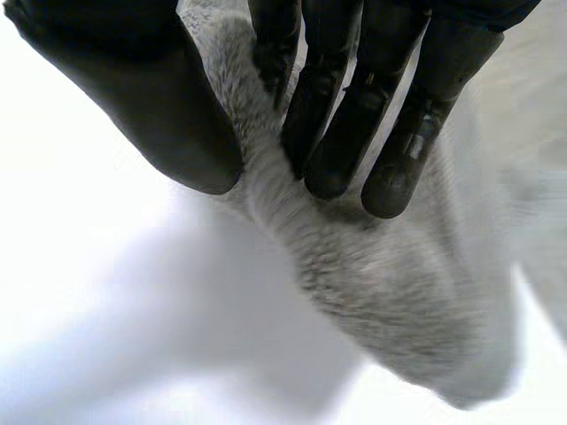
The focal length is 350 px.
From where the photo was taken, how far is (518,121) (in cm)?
58.4

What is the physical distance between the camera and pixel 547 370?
42.0cm

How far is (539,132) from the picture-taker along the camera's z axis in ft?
1.87

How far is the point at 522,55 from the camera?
1.961 feet

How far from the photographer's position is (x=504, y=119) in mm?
592

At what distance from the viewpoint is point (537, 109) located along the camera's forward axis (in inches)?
22.69

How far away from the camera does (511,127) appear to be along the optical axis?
0.58 meters

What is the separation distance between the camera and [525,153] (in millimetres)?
570

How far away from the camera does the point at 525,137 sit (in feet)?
1.89
